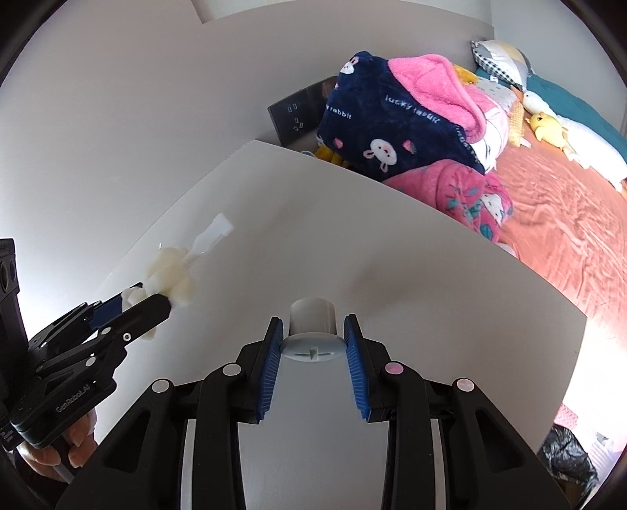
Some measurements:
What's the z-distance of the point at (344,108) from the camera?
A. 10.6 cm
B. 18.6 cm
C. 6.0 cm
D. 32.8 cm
D.
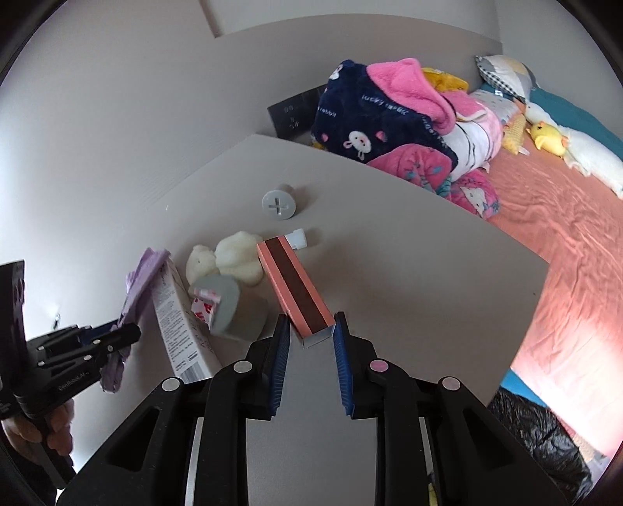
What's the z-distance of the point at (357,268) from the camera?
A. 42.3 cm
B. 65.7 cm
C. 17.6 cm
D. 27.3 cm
C.
